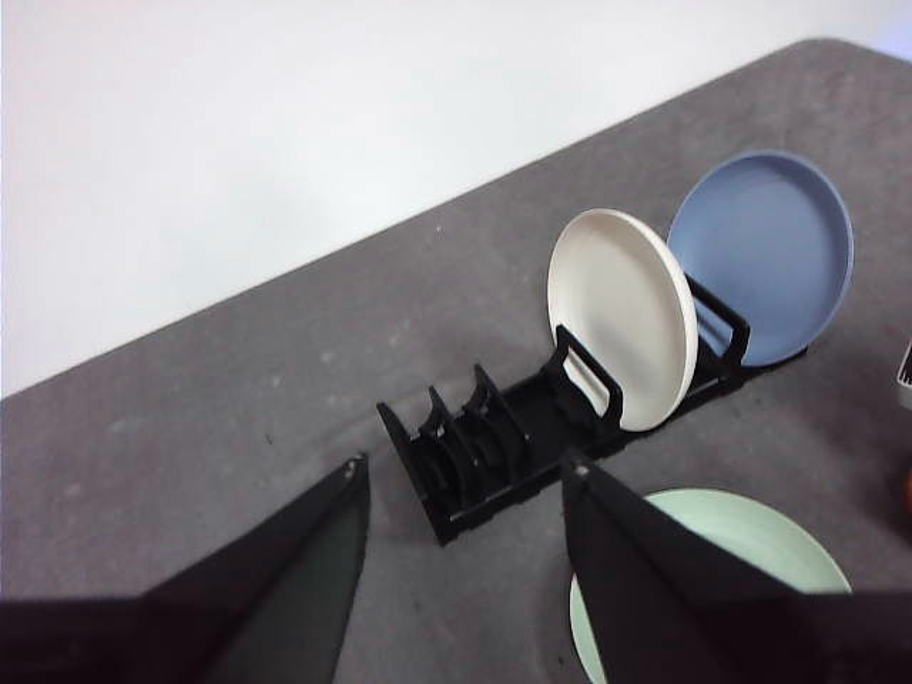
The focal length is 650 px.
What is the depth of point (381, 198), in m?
0.906
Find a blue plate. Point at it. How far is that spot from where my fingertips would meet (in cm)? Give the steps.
Where the fingertips would meet: pixel (466, 473), depth ≈ 13.3 cm
Blue plate: pixel (764, 248), depth ≈ 61.3 cm
Forward = object depth − fingertip depth = 61.3 − 13.3 = 48.0 cm
Right of the fingertips ≈ 28.1 cm
Down from the fingertips ≈ -11.6 cm
Distance = √(forward² + right² + down²) = √(48.0² + 28.1² + (-11.6)²) = 56.8 cm
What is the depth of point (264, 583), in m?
0.082
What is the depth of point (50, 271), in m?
0.777
